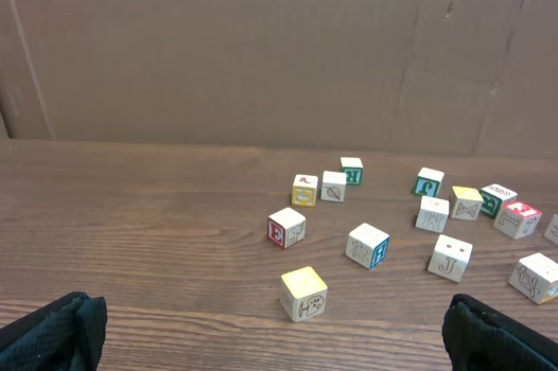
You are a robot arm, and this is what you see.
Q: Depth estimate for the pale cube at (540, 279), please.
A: 30 cm
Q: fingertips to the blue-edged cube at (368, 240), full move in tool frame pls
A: 11 cm right / 12 cm down / 21 cm forward
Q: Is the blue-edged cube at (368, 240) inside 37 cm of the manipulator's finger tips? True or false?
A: True
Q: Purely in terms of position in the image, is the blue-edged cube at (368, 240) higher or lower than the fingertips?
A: Higher
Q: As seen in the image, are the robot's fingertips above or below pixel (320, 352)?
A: Above
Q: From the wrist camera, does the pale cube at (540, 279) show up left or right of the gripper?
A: Right
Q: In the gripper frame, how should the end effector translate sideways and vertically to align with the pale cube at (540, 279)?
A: 25 cm right / 13 cm down
